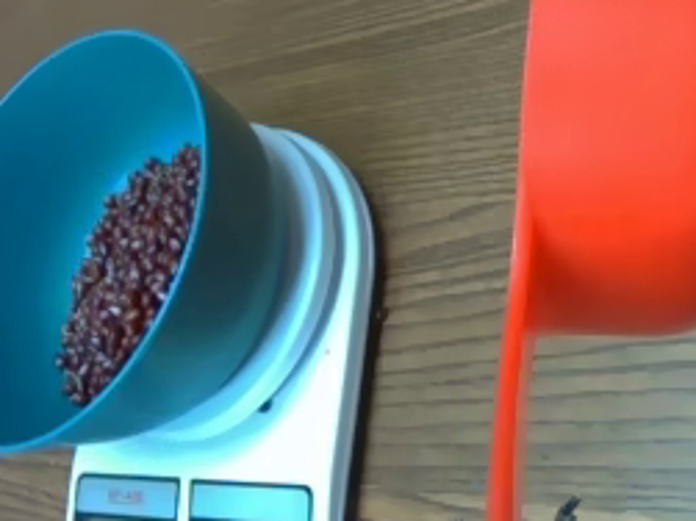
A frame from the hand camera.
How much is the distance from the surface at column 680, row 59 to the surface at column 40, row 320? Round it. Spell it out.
thirty-nine centimetres
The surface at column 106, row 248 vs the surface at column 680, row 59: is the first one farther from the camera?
yes
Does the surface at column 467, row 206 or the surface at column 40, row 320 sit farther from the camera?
the surface at column 40, row 320
